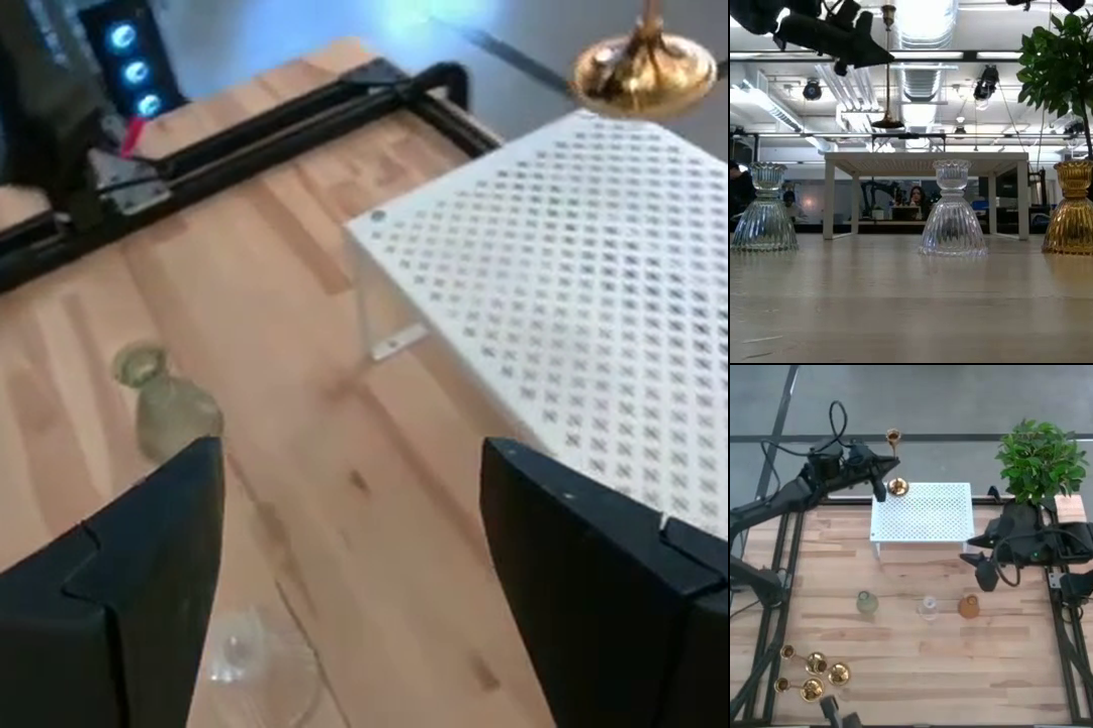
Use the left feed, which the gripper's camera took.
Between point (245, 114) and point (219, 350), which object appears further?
point (245, 114)

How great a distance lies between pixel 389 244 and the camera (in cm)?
41.0

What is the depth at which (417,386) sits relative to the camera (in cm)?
51.0

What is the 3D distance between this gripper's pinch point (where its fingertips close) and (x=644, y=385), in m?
0.260

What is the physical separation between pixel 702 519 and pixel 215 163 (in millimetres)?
573

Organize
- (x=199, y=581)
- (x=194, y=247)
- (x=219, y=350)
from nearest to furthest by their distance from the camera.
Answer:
(x=199, y=581)
(x=219, y=350)
(x=194, y=247)

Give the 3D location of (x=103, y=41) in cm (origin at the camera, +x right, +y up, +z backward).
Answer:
(-81.0, 100.6, -195.6)

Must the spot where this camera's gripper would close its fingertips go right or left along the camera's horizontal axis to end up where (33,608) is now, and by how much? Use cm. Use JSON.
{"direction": "left", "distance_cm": 2.9}

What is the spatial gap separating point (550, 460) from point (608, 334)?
27.5 cm

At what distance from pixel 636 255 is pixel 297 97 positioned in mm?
483

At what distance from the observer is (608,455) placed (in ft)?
1.022

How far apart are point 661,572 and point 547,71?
2444 mm

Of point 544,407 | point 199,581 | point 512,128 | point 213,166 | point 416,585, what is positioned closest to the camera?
point 199,581

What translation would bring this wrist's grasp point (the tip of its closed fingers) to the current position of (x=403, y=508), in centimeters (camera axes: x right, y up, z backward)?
(2.5, -8.1, -34.2)

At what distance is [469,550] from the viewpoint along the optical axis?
16.93 inches

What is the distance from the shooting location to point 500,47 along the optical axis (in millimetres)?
2351

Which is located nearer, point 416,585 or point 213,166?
point 416,585

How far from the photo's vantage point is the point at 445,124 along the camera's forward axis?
0.692m

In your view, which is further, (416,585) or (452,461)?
(452,461)

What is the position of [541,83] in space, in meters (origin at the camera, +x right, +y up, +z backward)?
(0.572, 0.917, -2.186)

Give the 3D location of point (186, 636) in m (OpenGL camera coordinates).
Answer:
(-0.022, -0.034, -0.081)

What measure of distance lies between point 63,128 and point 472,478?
44.3cm

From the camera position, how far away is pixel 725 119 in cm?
199.9

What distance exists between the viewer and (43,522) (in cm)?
46.7

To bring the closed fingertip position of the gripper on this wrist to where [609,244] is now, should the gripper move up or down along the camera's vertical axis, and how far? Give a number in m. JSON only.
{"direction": "up", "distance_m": 0.087}

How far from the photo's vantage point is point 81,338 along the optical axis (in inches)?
22.63

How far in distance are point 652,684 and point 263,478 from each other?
424 mm
